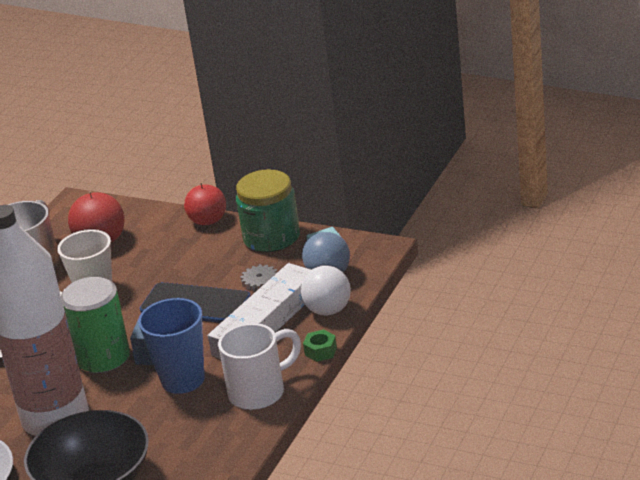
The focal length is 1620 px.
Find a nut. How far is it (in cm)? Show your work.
Location: (320, 345)
Opposite edges: (303, 347), (336, 343)
Span in pixels = sqrt((336 - 303)^2 + (347 - 343)^2) = 33 px
Actual span: about 4.3 cm
Depth = focal length * actual span / span in pixels = 1620 * 4.3 / 33 = 211.1 cm
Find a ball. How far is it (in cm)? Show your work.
Location: (326, 251)
Opposite edges: (303, 249), (349, 252)
Span in pixels = sqrt((349 - 303)^2 + (252 - 249)^2) = 46 px
Actual span: about 6.4 cm
Depth = focal length * actual span / span in pixels = 1620 * 6.4 / 46 = 225.4 cm
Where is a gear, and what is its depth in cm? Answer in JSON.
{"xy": [257, 277], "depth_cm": 227.2}
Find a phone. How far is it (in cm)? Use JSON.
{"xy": [207, 297], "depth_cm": 224.7}
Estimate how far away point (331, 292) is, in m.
2.151
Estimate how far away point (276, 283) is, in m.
2.208
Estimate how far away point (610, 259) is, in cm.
360.3
